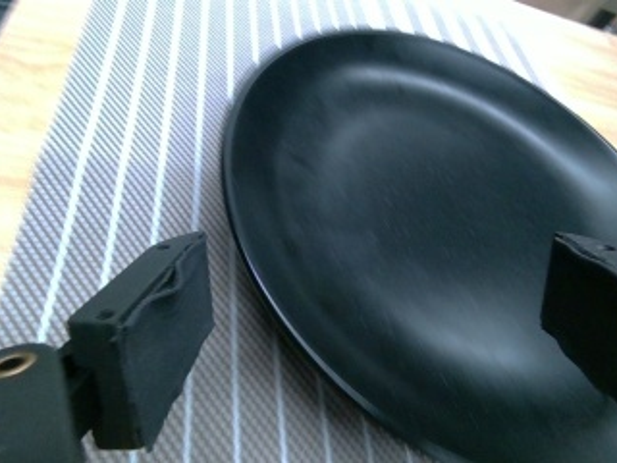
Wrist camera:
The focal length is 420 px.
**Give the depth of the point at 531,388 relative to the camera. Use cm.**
around 13.9 centimeters

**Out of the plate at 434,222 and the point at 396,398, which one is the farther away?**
the plate at 434,222

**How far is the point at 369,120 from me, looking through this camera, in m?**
around 0.195 meters

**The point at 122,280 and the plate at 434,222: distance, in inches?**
around 5.2 inches

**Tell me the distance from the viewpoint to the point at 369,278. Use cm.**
around 15.0 centimeters

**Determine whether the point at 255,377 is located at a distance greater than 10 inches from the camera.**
no

